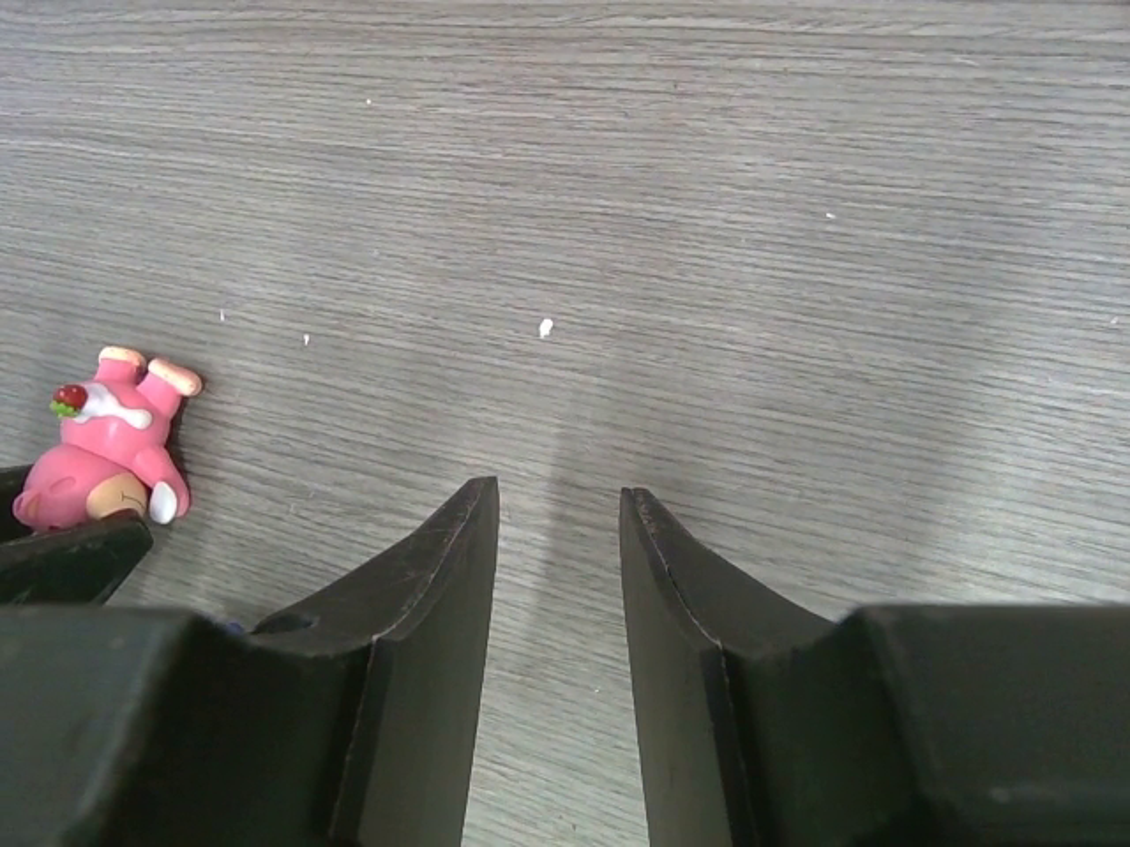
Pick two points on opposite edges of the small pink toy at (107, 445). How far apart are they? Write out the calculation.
Physical span ~ 5.6 cm
Edges: (100, 516), (119, 348)
Apparent span = sqrt((119 - 100)**2 + (516 - 348)**2) = 169 px
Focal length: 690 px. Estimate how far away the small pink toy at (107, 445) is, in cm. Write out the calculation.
Distance = focal length * physical span / apparent span = 690 * 5.6 / 169 = 22.9 cm
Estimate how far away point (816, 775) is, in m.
0.044
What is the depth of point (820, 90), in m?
0.181
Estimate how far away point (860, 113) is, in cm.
17.8
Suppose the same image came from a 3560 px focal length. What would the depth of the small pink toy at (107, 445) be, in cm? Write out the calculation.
Distance = focal length * physical span / apparent span = 3560 * 5.6 / 169 = 118.0 cm
